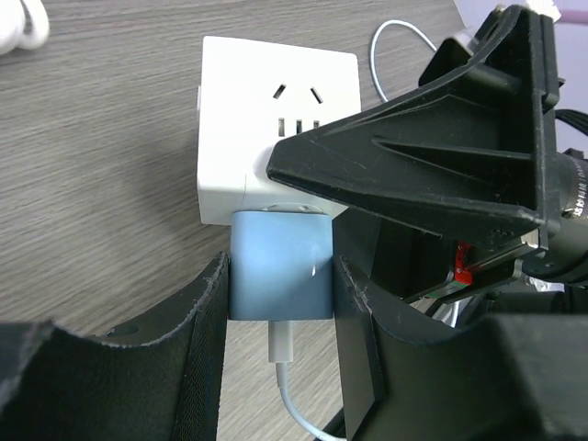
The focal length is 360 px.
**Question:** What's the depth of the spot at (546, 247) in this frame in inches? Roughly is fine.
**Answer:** 5

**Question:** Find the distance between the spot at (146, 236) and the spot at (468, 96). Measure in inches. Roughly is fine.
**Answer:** 6

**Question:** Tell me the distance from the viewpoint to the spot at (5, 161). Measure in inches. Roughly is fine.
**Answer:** 6

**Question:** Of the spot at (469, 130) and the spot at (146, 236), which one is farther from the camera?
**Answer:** spot at (146, 236)

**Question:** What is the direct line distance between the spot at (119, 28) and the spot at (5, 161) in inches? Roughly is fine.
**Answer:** 4

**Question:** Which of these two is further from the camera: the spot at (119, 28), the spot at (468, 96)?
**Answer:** spot at (119, 28)

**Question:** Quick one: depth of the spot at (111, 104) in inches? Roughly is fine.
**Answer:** 8

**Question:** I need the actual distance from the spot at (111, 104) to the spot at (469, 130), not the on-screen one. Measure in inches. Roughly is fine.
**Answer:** 7

